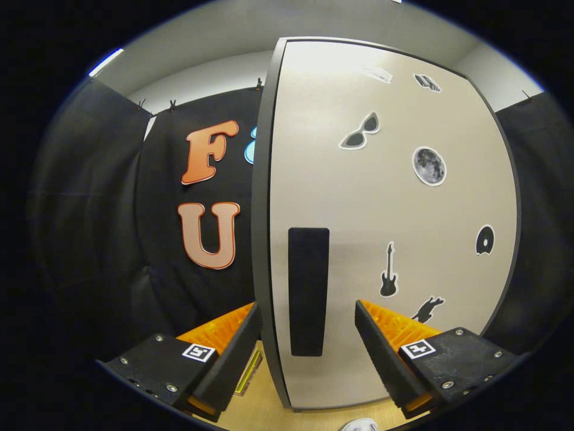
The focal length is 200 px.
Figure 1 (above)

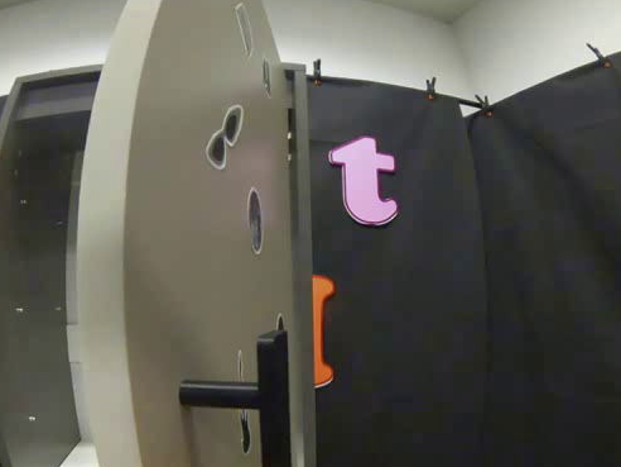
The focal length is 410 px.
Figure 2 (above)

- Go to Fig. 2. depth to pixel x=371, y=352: 100 centimeters
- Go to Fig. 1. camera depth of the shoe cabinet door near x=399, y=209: 17 centimeters
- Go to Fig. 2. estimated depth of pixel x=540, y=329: 94 centimeters
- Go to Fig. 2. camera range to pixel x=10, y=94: 41 centimeters
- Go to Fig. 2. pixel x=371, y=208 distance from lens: 111 centimeters
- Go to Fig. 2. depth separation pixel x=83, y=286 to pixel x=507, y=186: 102 centimeters
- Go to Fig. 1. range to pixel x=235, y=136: 82 centimeters
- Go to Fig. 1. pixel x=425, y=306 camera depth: 16 centimeters
